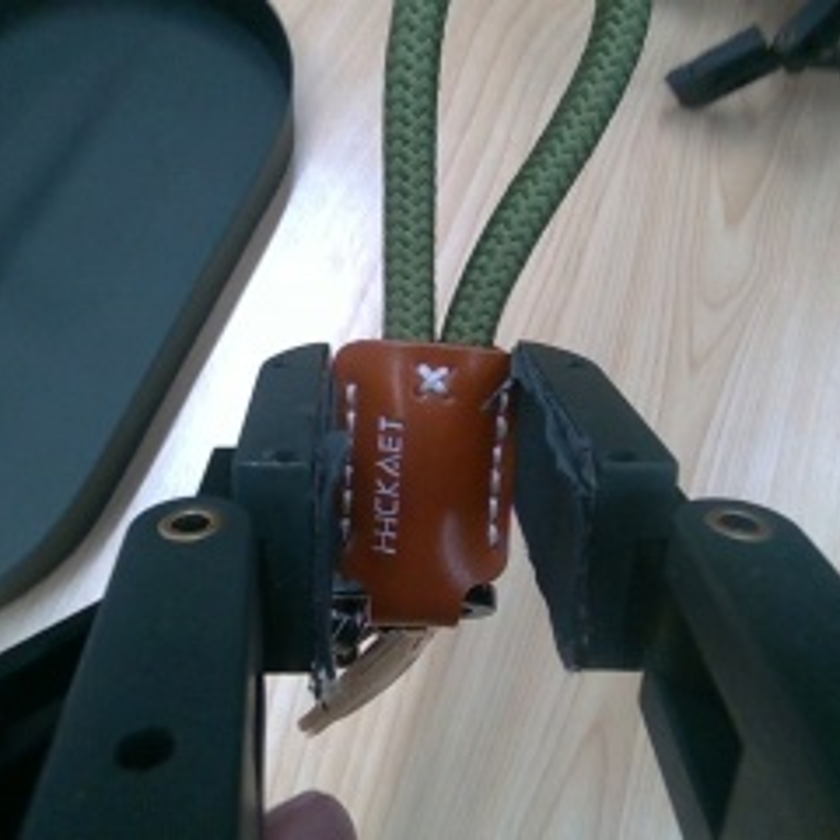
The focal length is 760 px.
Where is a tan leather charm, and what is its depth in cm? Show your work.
Position in the image: (421, 393)
Opposite edges: (420, 345), (430, 625)
Size in pixels = sqrt((430 - 420)**2 + (625 - 345)**2) = 280 px
True size ~ 3.6 cm
Distance from the camera = focal length * true size / size in pixels = 760 * 3.6 / 280 = 9.8 cm
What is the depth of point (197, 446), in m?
0.277
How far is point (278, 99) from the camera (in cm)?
32.7
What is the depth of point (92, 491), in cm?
25.1
